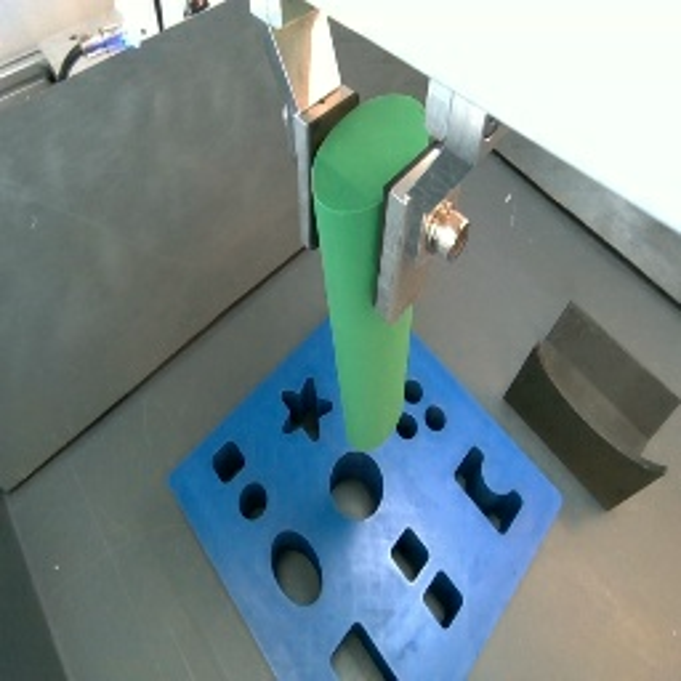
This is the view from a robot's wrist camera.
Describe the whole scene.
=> A metal gripper holds a long green peg upright above a blue board with holes of various shapes cut into it. The board lies on a grey surface, with a dark block that has a curved side resting to its right. A dark panel stands behind on the left, and part of a white surface shows at the top right.
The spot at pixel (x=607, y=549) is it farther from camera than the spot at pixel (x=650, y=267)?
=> No.
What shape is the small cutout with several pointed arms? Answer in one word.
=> Star
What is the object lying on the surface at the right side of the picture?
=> It is a dark grey block with a curved, scooped-out side.
